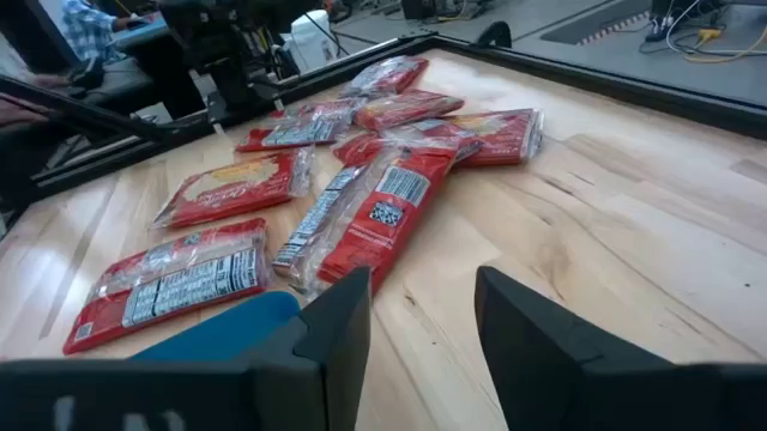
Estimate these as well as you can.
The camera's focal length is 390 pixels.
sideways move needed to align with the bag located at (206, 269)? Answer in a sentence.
The TCP must translate sideways to align with the bag located at (206, 269), by 16.0cm left.
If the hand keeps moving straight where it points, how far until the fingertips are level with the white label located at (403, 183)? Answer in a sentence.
To be level with the white label located at (403, 183), the gripper must still advance 21.5cm.
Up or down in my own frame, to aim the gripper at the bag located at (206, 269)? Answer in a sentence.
To aim directly at the bag located at (206, 269), the end effector must shift, in its own frame, down.
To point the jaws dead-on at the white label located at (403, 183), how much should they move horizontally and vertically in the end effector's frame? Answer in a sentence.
To center the white label located at (403, 183) on the tool axis, the gripper moves 0.5cm right and 3.1cm down.
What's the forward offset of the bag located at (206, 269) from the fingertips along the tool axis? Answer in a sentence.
Along the tool axis, the bag located at (206, 269) sits beyond the tool tip by 19.4cm.
